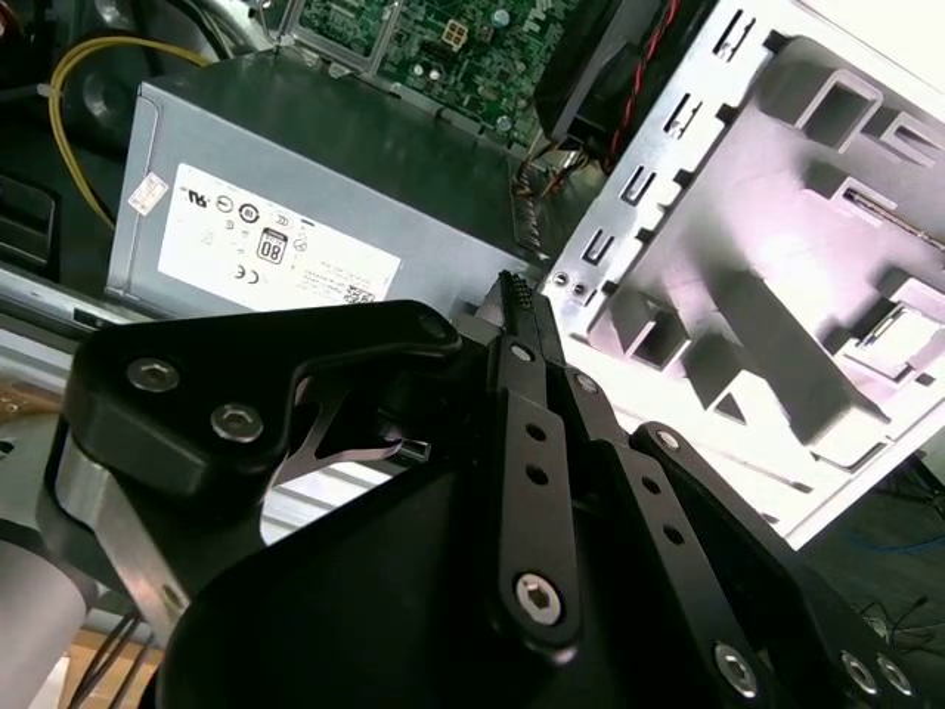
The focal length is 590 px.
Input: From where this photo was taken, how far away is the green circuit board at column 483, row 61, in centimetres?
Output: 29.5 centimeters from the camera.
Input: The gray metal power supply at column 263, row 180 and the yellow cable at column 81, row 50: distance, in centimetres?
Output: I'd say 14.3 centimeters.
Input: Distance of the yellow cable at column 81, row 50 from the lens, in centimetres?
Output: Roughly 25.4 centimeters.
